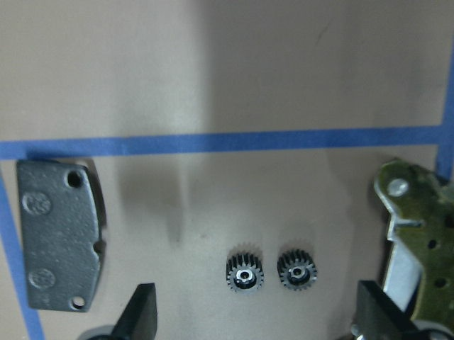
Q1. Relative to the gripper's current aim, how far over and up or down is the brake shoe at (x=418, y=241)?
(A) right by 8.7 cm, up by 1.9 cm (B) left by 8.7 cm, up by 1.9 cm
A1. A

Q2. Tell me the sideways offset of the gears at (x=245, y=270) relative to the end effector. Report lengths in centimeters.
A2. left by 0.3 cm

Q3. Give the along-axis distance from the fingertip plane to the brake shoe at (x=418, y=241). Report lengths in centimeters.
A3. 1.6 cm

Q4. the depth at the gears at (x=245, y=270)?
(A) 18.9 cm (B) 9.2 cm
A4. A

